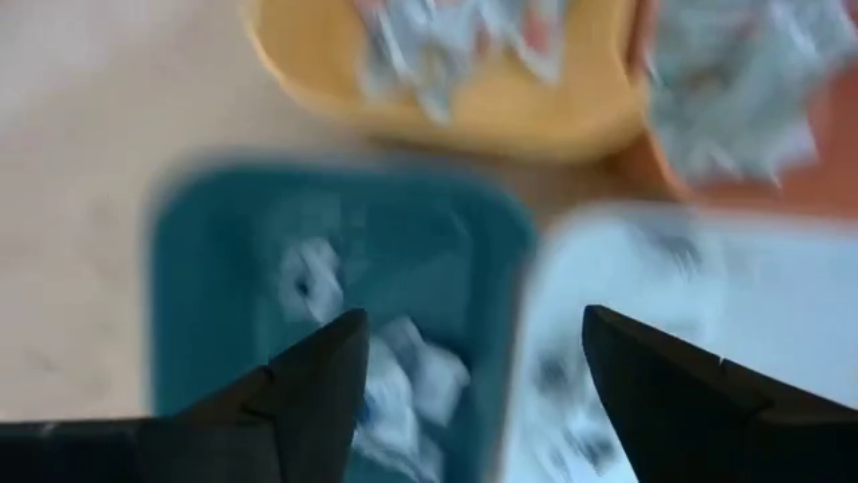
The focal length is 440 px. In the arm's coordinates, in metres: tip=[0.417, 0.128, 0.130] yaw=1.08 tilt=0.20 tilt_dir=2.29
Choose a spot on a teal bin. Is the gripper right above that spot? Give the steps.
Teal bin: at (426, 232)
Where the gripper would land: (435, 243)
Gap right in the picture ≈ -0.004 m
Gap up in the picture ≈ 0.006 m
Picture right, in the arm's axes = (cos(yaw), sin(yaw)) = (cos(1.08), sin(1.08)) = (0.471, 0.882)
Picture up, in the arm's axes = (-sin(yaw), cos(yaw)) = (-0.882, 0.471)
Move = gap right · picture right + gap up · picture up = -0.004 · (0.471, 0.882) + 0.006 · (-0.882, 0.471) = (-0.007, -0.001) m
Target = tip + move = (0.417, 0.128) + (-0.007, -0.001) = (0.410, 0.127) m
Length of the move = √((-0.007)² + (-0.001)²) = 0.007 m
Lined up (within 0.02 m)? 0.007 < 0.02, so yes
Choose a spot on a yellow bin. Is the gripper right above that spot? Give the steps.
Yellow bin: at (311, 46)
Where the gripper would land: (435, 243)
Gap right in the picture ≈ -0.057 m
Gap up in the picture ≈ 0.094 m
Picture right, in the arm's axes = (cos(yaw), sin(yaw)) = (cos(1.08), sin(1.08)) = (0.471, 0.882)
Picture up, in the arm's axes = (-sin(yaw), cos(yaw)) = (-0.882, 0.471)
Move = gap right · picture right + gap up · picture up = -0.057 · (0.471, 0.882) + 0.094 · (-0.882, 0.471) = (-0.110, -0.006) m
Target = tip + move = (0.417, 0.128) + (-0.110, -0.006) = (0.307, 0.122) m
Length of the move = √((-0.110)² + (-0.006)²) = 0.110 m
Lined up (within 0.02 m)? 0.110 ≥ 0.02, so no
